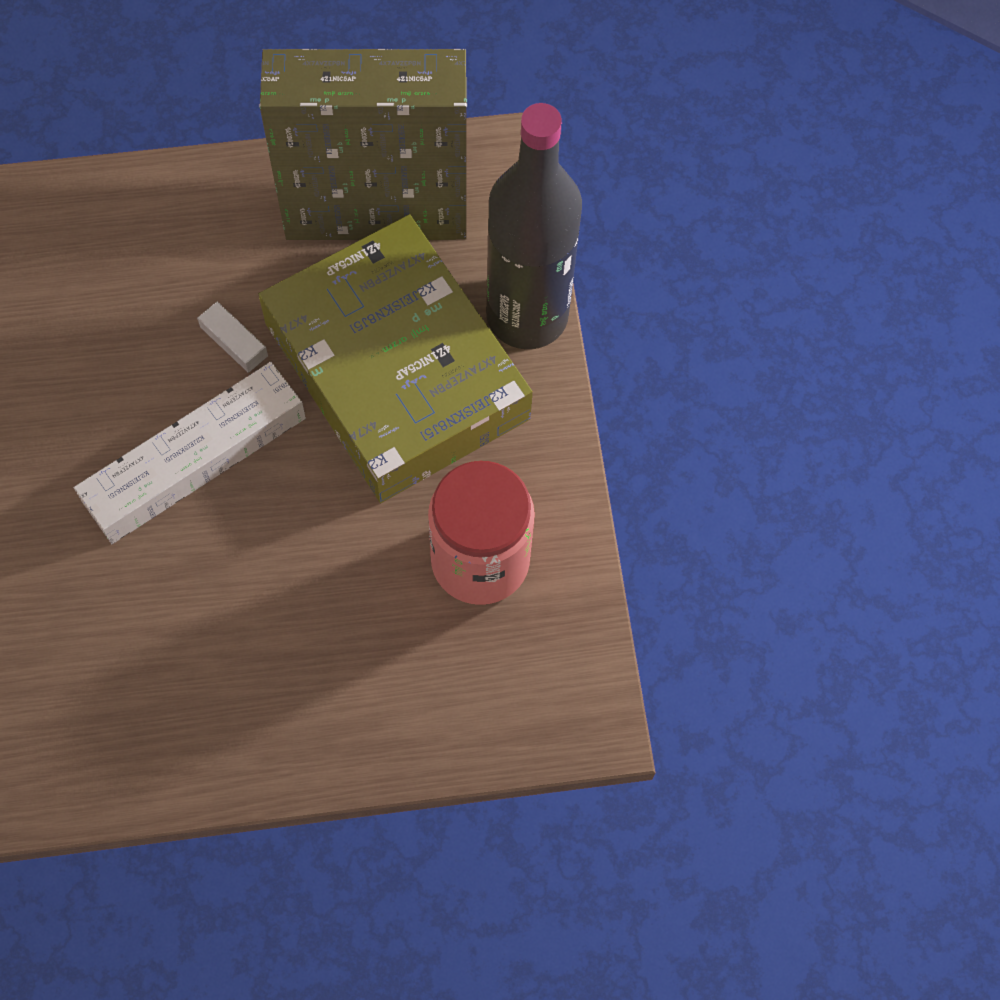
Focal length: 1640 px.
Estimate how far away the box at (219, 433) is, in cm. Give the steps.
Actual size ~ 20.1 cm
Opposite edges: (92, 516), (290, 387)
Size in the image = sqrt((290 - 92)**2 + (516 - 387)**2) = 236 px
Depth = focal length * actual size / size in the image = 1640 * 20.1 / 236 = 139.7 cm
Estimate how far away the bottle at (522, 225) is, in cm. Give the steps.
Actual size ~ 7.4 cm
Opposite edges: (488, 224), (579, 227)
Size in the image = sqrt((579 - 488)**2 + (227 - 224)**2) = 91 px
Depth = focal length * actual size / size in the image = 1640 * 7.4 / 91 = 133.4 cm
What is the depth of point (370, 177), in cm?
142.6
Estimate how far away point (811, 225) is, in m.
2.526
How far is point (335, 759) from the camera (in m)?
1.342
